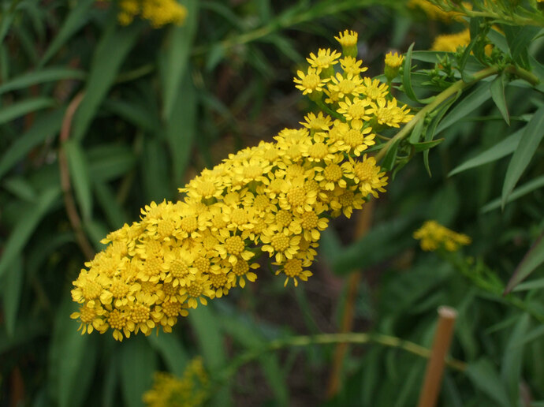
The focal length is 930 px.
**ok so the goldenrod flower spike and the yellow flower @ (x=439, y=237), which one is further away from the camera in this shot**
the yellow flower

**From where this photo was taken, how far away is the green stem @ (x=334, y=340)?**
47 cm

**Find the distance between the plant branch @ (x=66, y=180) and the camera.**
44 cm

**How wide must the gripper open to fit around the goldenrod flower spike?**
4 cm

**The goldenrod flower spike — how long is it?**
12 cm

